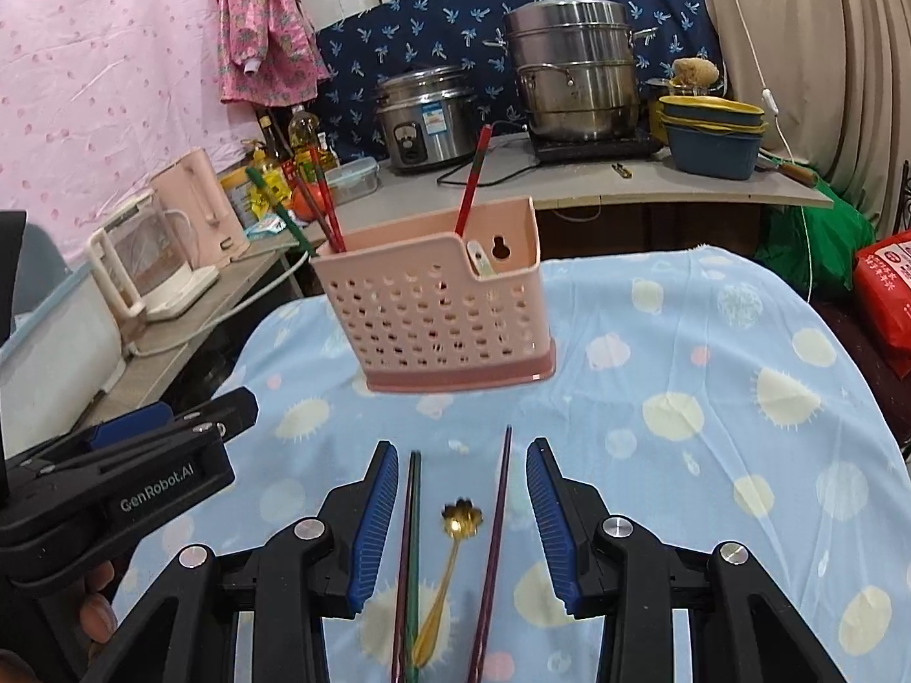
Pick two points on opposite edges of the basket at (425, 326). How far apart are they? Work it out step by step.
True size ≈ 15.9 cm
Edges: (419, 215), (448, 391)
Size in the image = sqrt((448 - 419)^2 + (391 - 215)^2) = 178 px
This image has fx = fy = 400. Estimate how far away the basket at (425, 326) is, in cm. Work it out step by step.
Distance = focal length * true size / size in the image = 400 * 15.9 / 178 = 35.7 cm
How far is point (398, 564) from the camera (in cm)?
24.6
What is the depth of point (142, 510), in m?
0.076
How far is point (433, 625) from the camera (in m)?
0.205
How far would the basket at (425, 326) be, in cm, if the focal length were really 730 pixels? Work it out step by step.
Distance = focal length * true size / size in the image = 730 * 15.9 / 178 = 65.2 cm
